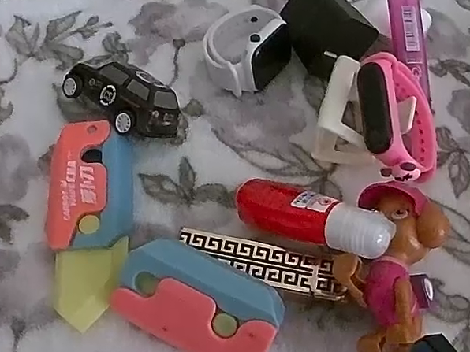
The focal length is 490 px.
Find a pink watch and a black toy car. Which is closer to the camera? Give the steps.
Pink watch: at (395, 116), depth ≈ 21.6 cm
Black toy car: at (127, 105), depth ≈ 24.6 cm
Compare the depths: 21.6 < 24.6
Answer: pink watch
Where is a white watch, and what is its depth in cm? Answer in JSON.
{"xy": [249, 50], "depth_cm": 25.6}
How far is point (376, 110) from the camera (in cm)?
22.0
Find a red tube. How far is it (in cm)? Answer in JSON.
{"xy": [296, 211], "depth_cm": 20.6}
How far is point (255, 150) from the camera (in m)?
0.26
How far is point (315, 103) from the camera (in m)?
0.27
